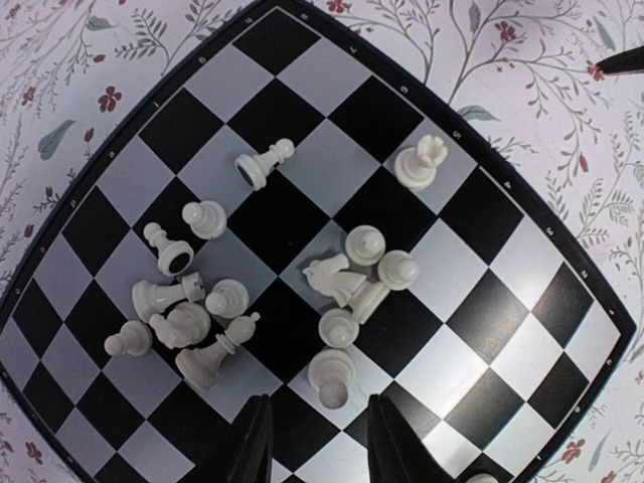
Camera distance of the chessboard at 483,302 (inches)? approximately 5.3 in
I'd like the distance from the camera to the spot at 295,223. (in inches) approximately 5.5 in
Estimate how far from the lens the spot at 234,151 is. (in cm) approximately 14.1 cm
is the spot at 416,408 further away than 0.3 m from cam nope
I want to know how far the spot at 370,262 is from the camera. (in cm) approximately 13.3 cm
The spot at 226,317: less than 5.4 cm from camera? nope
